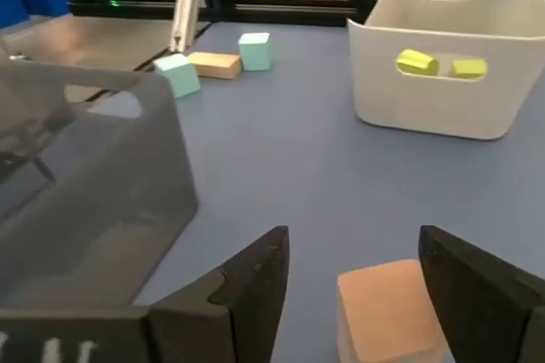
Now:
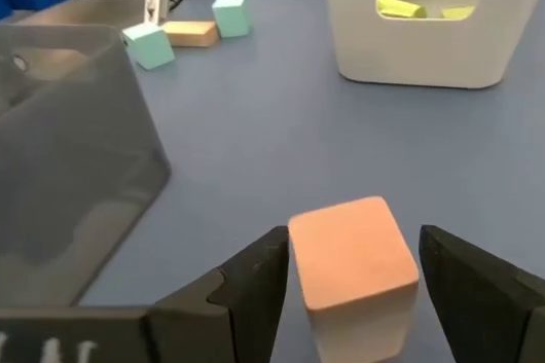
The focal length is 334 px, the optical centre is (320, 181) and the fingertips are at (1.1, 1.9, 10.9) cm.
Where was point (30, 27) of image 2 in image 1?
[81, 65]
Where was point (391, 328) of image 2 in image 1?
out of view
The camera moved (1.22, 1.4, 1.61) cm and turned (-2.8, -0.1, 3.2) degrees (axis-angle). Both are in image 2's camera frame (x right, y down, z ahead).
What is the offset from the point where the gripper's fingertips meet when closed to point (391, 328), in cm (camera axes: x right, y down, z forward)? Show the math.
In image 1: out of view, so can't triangulate
Depth by eye: about 10.2 cm
Right of the camera = (x - centre x) * depth / focal length = (391 - 320) * 10.2 / 334 = 2.2 cm
Down from the camera = (y - centre y) * depth / focal length = (328 - 181) * 10.2 / 334 = 4.5 cm
Offset = (right, down, depth) - fingertips = (2.2, 4.5, 10.2) - (1.1, 1.9, 10.9) = (1.1, 2.6, -0.7) cm
Between the fingers? no
